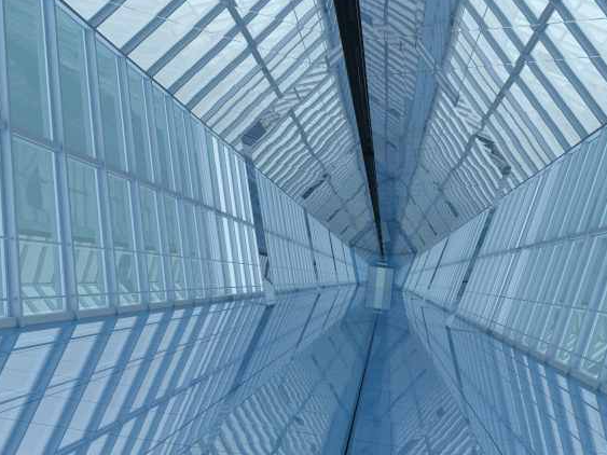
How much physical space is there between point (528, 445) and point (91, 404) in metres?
3.10

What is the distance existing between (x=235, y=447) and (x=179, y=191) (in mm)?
15836

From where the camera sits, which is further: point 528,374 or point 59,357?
point 528,374

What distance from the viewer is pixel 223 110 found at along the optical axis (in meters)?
20.9

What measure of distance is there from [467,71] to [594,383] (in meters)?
4.34

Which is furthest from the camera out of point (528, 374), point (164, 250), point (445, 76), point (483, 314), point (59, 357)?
point (483, 314)

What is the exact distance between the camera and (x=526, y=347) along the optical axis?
62.0ft

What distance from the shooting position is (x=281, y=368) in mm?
10232

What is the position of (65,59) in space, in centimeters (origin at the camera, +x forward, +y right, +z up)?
(3361, -885, 610)

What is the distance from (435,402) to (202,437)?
3.59 meters

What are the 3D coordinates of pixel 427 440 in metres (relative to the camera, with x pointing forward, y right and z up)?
(6.81, 0.85, -1.39)

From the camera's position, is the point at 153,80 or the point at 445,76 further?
the point at 153,80

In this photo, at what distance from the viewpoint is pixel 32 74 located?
110 ft

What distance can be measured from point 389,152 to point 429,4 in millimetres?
11216

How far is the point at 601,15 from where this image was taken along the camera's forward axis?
9.89 metres

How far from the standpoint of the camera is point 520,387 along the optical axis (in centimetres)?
1145

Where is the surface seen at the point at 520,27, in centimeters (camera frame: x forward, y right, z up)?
(1016, 247, 222)

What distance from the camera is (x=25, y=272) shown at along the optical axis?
29.7 metres

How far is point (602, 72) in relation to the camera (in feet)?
42.9

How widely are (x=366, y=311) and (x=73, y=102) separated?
12352mm

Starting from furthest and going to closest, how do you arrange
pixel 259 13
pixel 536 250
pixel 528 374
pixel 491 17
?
pixel 536 250, pixel 528 374, pixel 259 13, pixel 491 17

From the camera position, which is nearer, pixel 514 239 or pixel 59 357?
pixel 59 357

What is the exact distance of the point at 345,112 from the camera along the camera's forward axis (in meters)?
15.5
